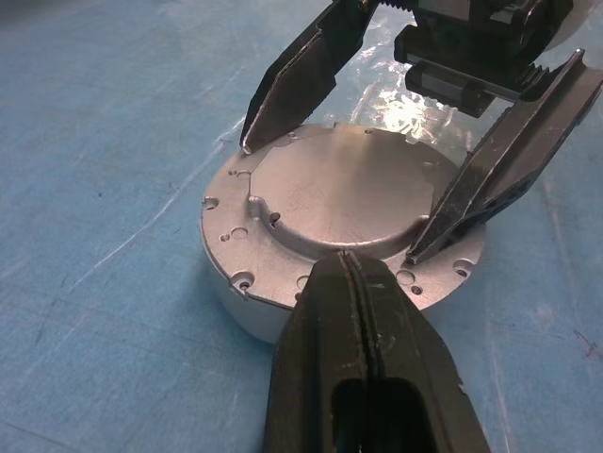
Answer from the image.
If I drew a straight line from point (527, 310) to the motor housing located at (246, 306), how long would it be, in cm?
10.2 centimetres
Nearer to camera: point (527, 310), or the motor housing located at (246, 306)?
the motor housing located at (246, 306)
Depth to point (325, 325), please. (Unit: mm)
68 millimetres
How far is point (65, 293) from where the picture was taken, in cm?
14.1 centimetres
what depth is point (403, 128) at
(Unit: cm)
22.8 centimetres
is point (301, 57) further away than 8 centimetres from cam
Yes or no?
yes
